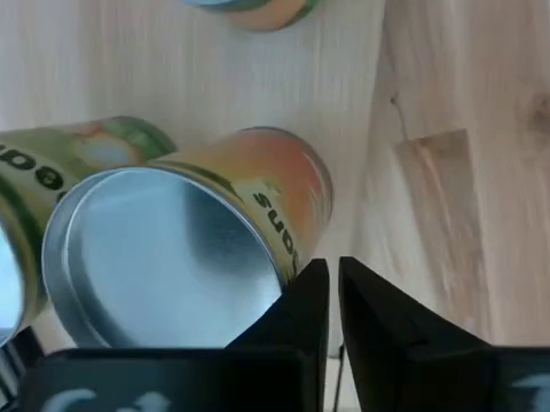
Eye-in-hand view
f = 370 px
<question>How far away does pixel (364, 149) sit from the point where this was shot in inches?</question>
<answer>6.5 inches</answer>
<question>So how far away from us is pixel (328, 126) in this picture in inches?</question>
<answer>6.6 inches</answer>
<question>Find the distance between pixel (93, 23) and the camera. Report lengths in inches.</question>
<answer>7.1 inches</answer>
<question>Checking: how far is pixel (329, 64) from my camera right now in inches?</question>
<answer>6.3 inches</answer>
